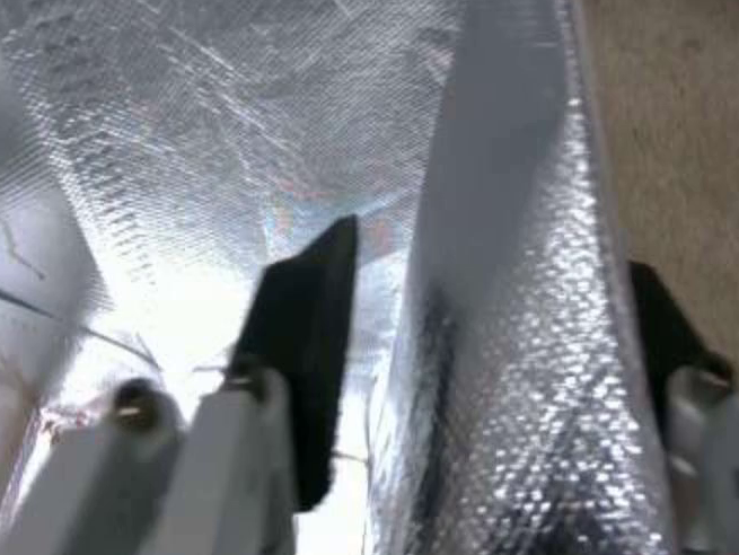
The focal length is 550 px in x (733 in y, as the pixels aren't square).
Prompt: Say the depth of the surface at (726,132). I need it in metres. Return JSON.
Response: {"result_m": 0.510}

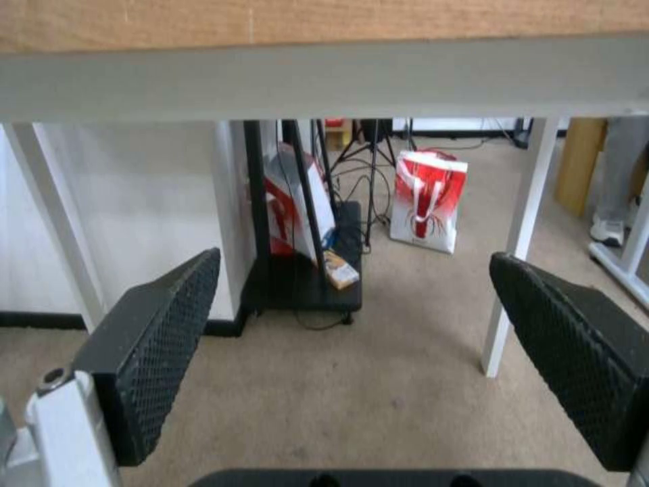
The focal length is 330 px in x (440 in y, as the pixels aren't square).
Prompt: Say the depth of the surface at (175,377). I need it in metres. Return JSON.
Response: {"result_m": 0.089}

